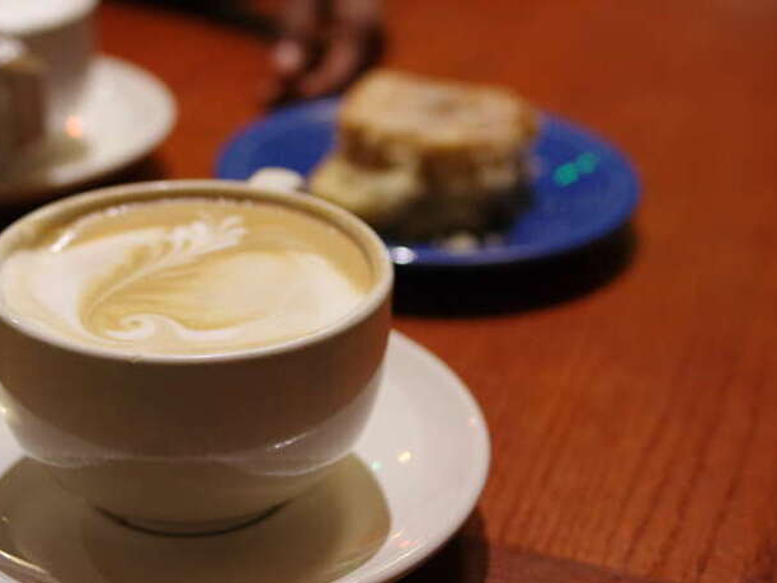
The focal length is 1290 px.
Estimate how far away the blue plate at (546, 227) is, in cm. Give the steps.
Opposite edges: (215, 170), (640, 201)
Real size: about 17.1 cm
Size in pixels = sqrt((640 - 215)^2 + (201 - 170)^2) = 426 px
Distance = focal length * real size / size in pixels = 1290 * 17.1 / 426 = 51.8 cm
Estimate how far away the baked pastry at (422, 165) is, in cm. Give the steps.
Opposite edges: (309, 177), (530, 177)
Real size: about 8.7 cm
Size in pixels = 530 - 309 = 221 px
Distance = focal length * real size / size in pixels = 1290 * 8.7 / 221 = 50.8 cm
